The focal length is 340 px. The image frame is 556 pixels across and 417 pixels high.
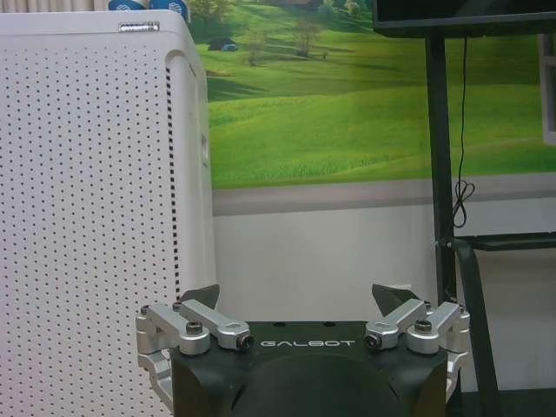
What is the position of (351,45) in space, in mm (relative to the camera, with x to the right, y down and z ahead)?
(237, -552, 1113)

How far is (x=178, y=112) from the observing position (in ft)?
2.03

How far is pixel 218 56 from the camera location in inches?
43.24

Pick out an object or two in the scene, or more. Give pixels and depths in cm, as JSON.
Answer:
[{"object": "white perforated appliance", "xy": [88, 218], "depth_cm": 60.0}]

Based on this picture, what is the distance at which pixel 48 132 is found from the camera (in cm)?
59.7

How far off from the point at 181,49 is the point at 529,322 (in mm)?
1321

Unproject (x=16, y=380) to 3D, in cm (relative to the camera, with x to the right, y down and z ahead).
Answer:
(-45.8, 28.9, 59.5)

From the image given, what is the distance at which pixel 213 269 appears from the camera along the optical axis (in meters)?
0.86

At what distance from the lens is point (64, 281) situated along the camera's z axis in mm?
598

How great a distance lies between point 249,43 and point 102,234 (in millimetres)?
802

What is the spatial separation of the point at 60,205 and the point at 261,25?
848 millimetres

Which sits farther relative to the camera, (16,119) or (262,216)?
(262,216)

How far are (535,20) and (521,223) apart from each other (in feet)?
2.00

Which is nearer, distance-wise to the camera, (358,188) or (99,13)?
(99,13)

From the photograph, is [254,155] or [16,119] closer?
[16,119]

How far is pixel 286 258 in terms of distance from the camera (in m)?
1.11

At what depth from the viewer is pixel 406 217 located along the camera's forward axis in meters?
1.12

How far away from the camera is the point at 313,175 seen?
1.11 m
